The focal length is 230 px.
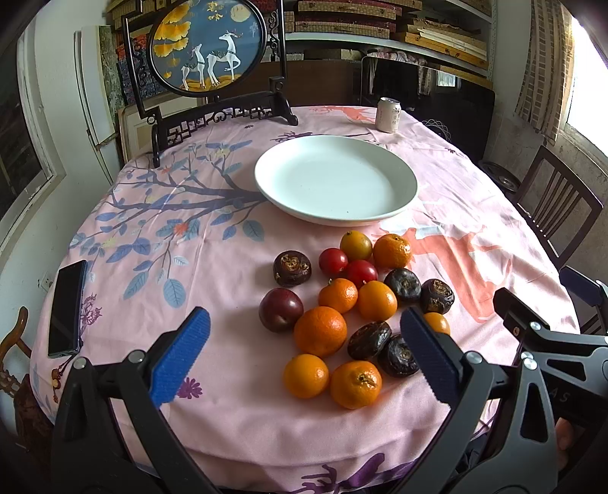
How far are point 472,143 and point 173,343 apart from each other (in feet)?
5.717

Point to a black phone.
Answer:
(67, 308)

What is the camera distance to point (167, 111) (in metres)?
1.019

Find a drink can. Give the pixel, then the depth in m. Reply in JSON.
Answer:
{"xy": [388, 115], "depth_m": 0.513}

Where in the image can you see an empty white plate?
[281,201]

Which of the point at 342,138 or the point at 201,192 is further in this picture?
the point at 342,138

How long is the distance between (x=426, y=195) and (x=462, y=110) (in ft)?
4.195

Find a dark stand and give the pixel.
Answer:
(208, 46)

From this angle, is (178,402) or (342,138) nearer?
(178,402)

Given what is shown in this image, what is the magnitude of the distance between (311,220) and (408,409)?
226 millimetres

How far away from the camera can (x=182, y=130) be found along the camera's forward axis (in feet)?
1.634

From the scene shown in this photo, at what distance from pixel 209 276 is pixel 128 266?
134 millimetres

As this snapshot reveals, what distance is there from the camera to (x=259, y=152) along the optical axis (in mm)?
443

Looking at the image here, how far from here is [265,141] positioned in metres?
0.482

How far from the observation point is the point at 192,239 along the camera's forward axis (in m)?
0.288

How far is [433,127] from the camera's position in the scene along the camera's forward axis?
3.689 ft

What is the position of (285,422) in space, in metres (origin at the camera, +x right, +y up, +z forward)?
(-0.015, -0.144, 0.145)

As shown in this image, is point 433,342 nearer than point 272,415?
Yes

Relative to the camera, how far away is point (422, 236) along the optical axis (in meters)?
0.291

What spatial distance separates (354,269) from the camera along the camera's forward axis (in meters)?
0.231

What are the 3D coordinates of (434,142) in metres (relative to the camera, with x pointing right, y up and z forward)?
(0.341, 0.259, 0.504)

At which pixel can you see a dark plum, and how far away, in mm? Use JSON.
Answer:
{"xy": [281, 310], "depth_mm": 191}
